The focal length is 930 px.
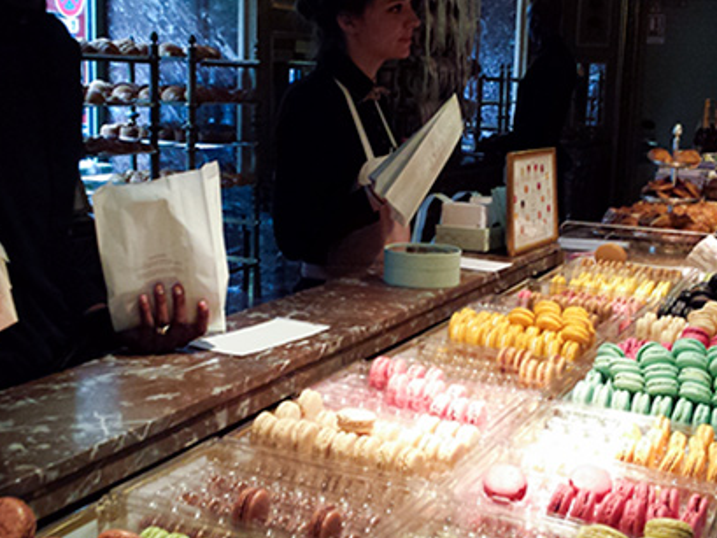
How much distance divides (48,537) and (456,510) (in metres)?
0.62

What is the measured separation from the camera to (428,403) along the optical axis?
1.95 meters

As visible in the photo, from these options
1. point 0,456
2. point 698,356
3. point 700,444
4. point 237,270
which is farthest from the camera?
point 237,270

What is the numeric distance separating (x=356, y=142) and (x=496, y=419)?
1470mm

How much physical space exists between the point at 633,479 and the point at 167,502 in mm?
793

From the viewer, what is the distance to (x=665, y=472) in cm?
162

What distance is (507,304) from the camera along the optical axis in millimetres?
2712

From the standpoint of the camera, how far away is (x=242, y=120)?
24.1ft

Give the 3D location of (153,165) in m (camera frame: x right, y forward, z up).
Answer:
(-1.40, 6.46, 0.71)

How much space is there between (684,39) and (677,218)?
780 centimetres

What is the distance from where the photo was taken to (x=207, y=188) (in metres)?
1.82

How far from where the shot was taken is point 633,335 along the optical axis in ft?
8.36

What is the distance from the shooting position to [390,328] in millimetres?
2341

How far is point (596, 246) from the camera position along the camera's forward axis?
12.2 ft

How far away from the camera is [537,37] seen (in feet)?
27.0

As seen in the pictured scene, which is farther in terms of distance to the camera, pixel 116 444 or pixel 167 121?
pixel 167 121

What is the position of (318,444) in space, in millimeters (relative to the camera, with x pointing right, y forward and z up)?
(-72, 1694, -318)

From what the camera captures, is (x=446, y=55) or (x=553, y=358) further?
(x=446, y=55)

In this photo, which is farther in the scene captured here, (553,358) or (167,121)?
(167,121)

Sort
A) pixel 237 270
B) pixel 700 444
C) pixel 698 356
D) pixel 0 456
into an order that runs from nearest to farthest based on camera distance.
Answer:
pixel 0 456 < pixel 700 444 < pixel 698 356 < pixel 237 270

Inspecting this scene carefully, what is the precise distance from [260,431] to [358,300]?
2.65 feet

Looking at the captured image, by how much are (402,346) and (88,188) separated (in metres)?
4.61

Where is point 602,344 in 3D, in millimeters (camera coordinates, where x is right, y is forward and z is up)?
(630, 2368, -195)
